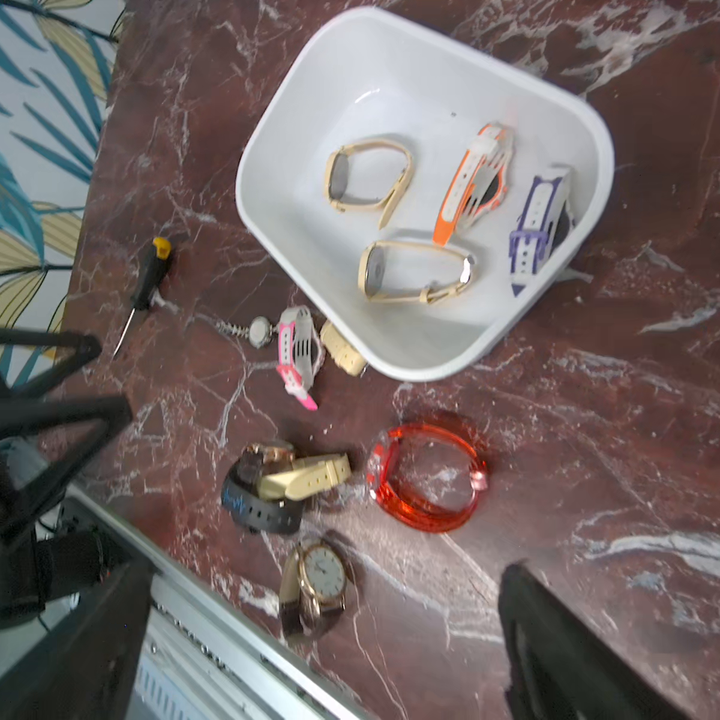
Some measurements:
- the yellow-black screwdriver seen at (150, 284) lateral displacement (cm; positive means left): 19.9
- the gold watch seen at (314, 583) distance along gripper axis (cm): 12.7
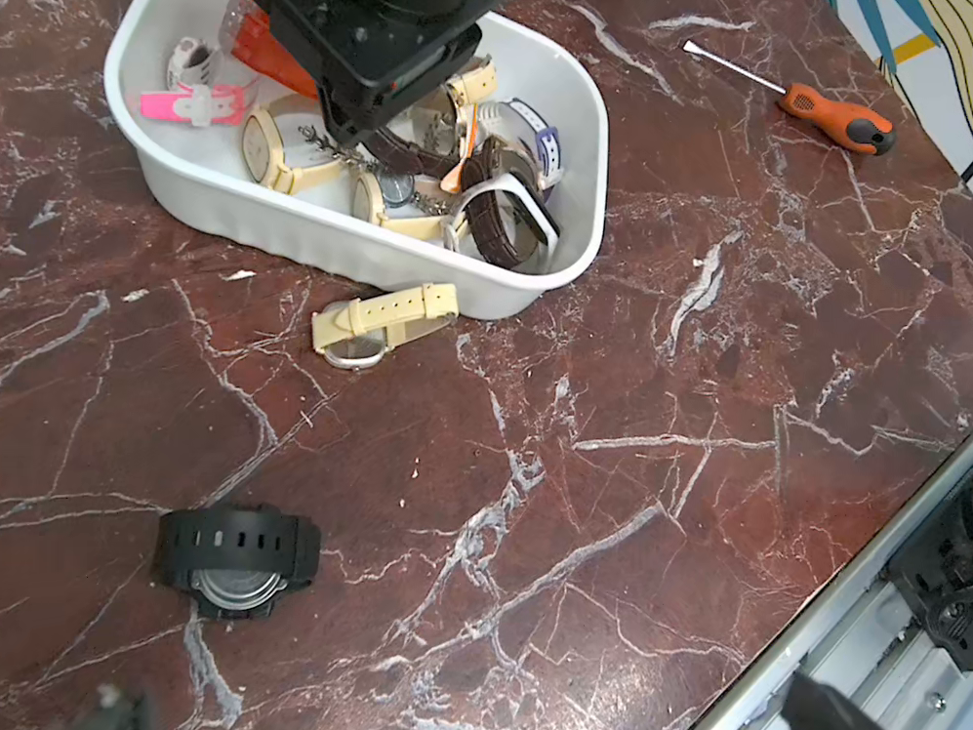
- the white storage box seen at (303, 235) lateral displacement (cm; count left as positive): 8.0
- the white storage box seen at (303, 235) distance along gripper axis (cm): 24.2
